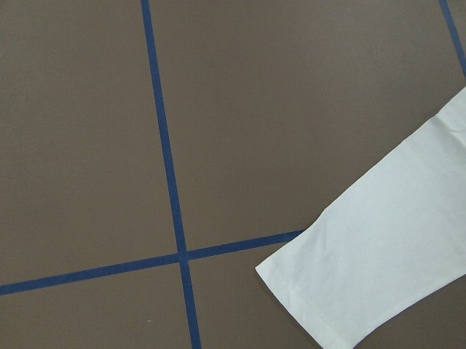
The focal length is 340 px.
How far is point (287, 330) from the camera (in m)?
0.37
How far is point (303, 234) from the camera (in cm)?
38.6
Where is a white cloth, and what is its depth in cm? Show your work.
Location: (387, 243)
Edge pixels: (359, 179), (448, 282)
Size in the image = √((448 − 359)² + (282 − 179)²) = 136 px
Actual size ≈ 15.4 cm
Depth = focal length × actual size ÷ size in the image = 340 × 15.4 ÷ 136 = 38.5 cm
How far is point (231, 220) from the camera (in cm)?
38.7
